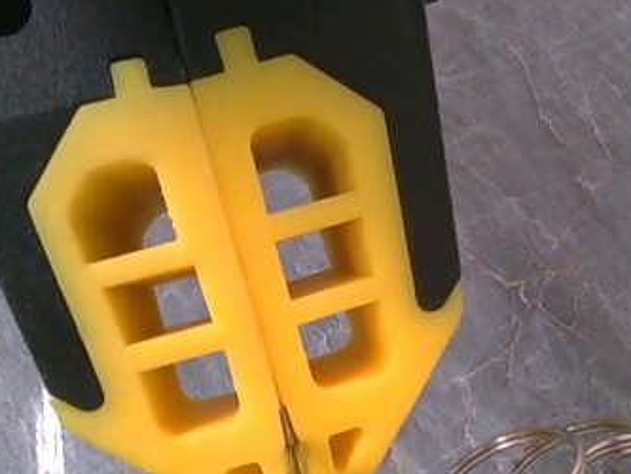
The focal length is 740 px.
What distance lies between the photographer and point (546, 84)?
0.392 m

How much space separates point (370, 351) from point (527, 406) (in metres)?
0.224

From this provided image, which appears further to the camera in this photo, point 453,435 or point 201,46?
point 453,435

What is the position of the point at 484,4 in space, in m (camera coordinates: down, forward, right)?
(-0.129, 0.426, 0.095)

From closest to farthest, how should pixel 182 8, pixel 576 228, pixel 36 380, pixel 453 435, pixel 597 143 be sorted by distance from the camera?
pixel 182 8
pixel 453 435
pixel 36 380
pixel 576 228
pixel 597 143

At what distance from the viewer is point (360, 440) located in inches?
3.86

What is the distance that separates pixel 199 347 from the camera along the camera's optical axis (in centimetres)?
8.9

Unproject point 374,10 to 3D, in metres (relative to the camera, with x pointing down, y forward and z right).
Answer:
(-0.025, 0.084, 0.006)

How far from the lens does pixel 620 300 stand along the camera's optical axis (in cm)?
32.4

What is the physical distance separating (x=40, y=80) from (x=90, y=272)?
2.1 centimetres

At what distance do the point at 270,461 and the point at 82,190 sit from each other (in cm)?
4.1

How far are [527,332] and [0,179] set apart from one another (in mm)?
273

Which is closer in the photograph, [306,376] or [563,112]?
[306,376]

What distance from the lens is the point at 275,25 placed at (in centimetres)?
8.2

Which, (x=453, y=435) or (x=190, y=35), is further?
(x=453, y=435)

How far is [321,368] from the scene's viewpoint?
10.0cm

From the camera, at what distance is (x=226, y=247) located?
8.7 cm

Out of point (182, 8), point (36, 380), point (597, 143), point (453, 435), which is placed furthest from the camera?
point (597, 143)

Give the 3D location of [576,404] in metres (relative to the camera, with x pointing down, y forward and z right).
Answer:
(0.070, 0.300, 0.109)

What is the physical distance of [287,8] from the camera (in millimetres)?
82

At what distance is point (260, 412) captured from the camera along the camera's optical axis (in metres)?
0.093

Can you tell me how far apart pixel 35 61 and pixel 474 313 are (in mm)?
269
